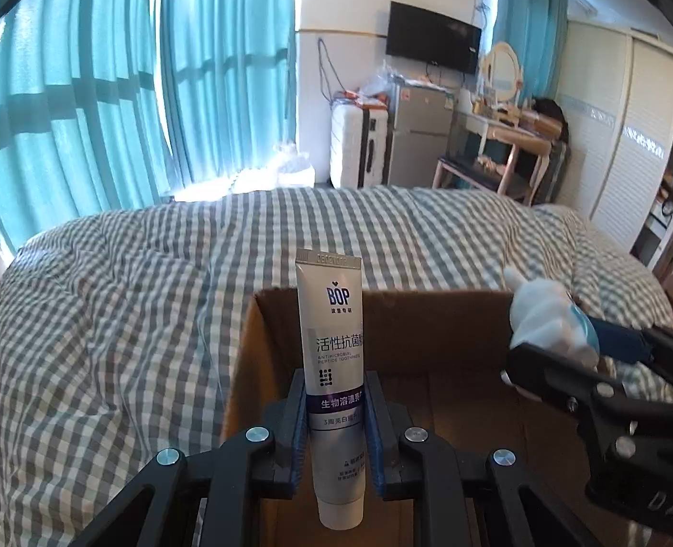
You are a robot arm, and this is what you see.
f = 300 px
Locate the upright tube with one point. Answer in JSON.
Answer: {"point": [333, 360]}
